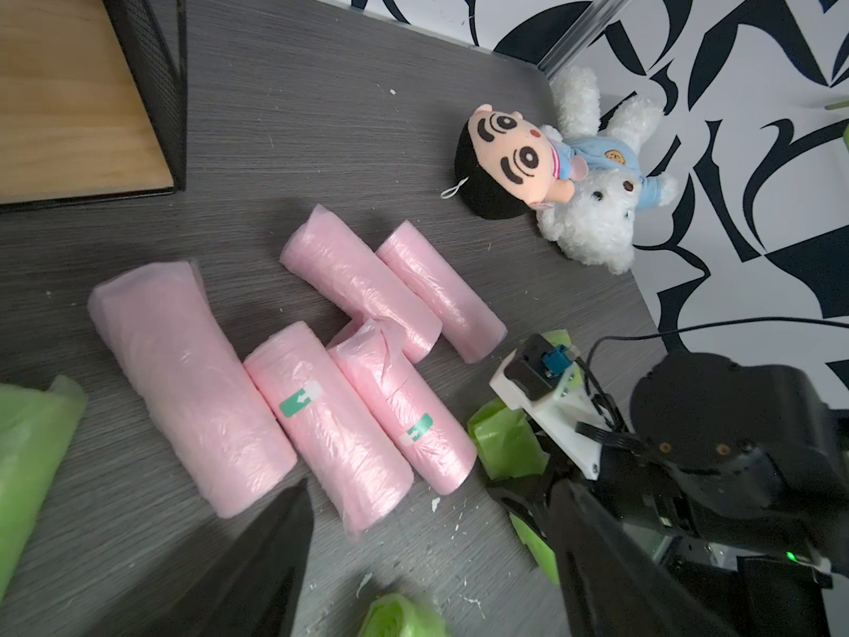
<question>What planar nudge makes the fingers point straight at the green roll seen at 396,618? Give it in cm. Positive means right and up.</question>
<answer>(-2, -18)</answer>
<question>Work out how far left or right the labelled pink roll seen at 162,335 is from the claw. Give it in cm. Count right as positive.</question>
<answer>-14</answer>
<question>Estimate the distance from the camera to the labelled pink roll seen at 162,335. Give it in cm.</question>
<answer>20</answer>
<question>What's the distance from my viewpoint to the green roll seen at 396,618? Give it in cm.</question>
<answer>23</answer>
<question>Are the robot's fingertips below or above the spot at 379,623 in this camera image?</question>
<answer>above</answer>
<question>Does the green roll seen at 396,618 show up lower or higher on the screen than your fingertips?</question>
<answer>lower</answer>
